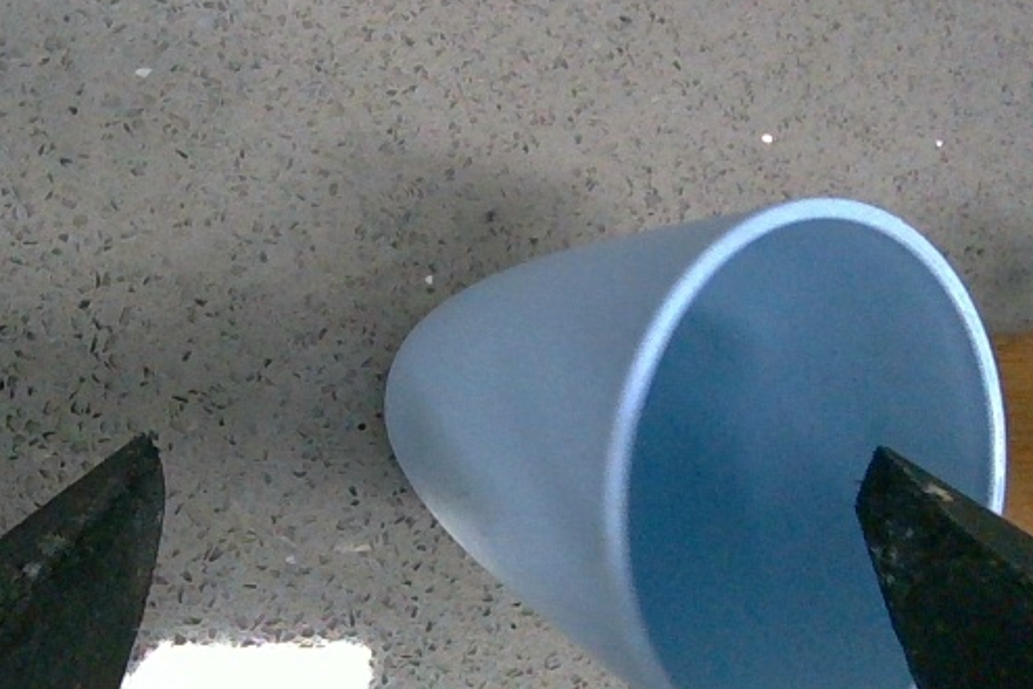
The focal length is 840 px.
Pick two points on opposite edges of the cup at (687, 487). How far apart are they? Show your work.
Actual span ≈ 7.3 cm
Opposite edges: (572, 637), (894, 218)
Span in pixels = √((894 − 572)² + (637 − 218)²) = 528 px
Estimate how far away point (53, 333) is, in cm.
17.3
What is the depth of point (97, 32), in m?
0.184
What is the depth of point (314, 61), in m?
0.204
